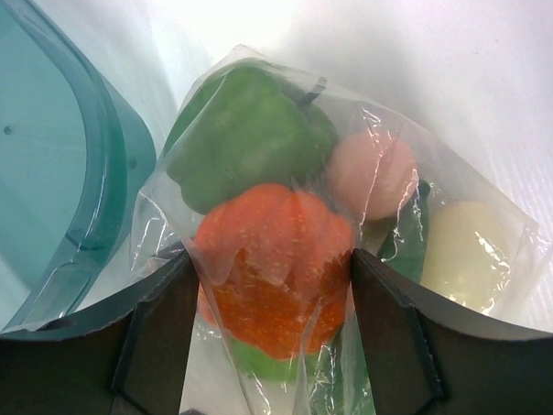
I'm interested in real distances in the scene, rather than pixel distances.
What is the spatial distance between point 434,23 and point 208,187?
0.17m

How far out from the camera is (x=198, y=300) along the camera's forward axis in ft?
0.46

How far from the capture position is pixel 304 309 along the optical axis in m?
0.13

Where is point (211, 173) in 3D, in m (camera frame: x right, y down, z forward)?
(-0.027, -0.014, 0.151)

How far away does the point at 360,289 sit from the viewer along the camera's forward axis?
13.5cm

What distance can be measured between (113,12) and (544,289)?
1.142 ft

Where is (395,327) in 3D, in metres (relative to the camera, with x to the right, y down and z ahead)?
(0.032, 0.032, 0.094)

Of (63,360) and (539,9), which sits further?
(539,9)

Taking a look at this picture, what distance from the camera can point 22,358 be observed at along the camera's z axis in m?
0.05

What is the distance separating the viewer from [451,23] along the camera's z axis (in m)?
0.20

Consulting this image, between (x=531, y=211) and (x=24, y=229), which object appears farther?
(x=24, y=229)

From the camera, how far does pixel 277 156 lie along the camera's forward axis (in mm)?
148

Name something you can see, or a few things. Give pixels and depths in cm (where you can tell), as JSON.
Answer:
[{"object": "bag", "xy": [258, 88]}, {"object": "green pepper", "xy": [243, 135], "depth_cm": 15.2}]

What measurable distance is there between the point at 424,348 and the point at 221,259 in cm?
7.4

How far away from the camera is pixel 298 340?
13.0cm

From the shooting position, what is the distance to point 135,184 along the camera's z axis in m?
0.28

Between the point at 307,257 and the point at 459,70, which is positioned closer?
the point at 307,257

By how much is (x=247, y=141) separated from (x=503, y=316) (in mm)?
171
